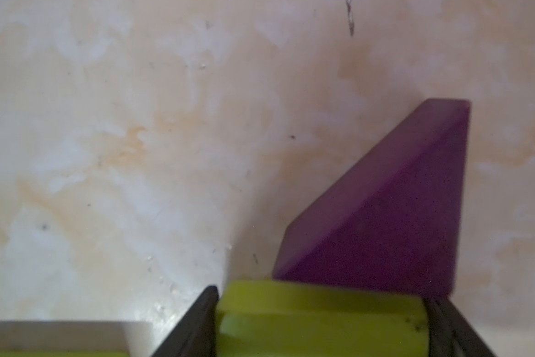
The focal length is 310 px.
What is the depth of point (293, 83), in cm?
9.5
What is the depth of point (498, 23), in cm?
9.1
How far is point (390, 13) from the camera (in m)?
0.09
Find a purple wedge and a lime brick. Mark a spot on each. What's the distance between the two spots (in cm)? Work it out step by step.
Purple wedge: pixel (387, 215), depth ≈ 6.9 cm
Lime brick: pixel (320, 352), depth ≈ 8.6 cm
Offset in the image plane ≈ 4.2 cm
Depth offset = 8.6 - 6.9 = 1.7 cm
Distance = √(offset in the image plane² + depth offset²) = √(4.2² + 1.7²) = 4.5 cm
